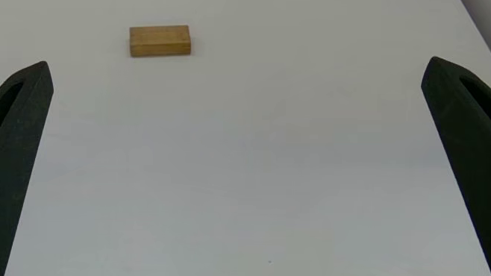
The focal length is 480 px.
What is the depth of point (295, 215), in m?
0.333
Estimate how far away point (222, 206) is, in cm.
33.8
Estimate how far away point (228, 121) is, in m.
0.396
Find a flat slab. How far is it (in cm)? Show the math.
Position in the image: (159, 41)
Edge pixels: (128, 42), (191, 39)
Span in the image = sqrt((191 - 128)^2 + (42 - 39)^2) = 63 px
Physical span: about 5.8 cm
Depth = focal length * physical span / span in the image = 480 * 5.8 / 63 = 44.2 cm
